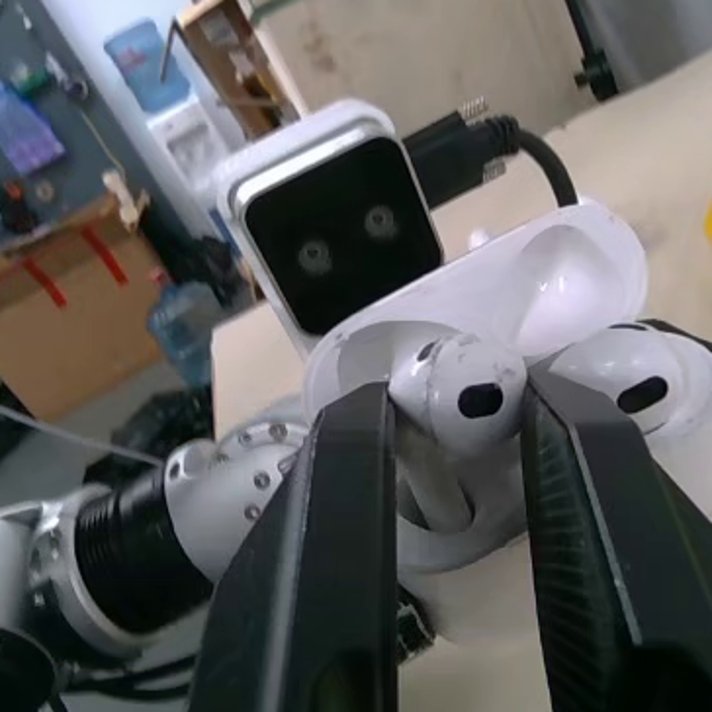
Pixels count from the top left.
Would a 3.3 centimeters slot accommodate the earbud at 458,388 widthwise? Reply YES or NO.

YES

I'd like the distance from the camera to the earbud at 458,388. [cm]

9.3

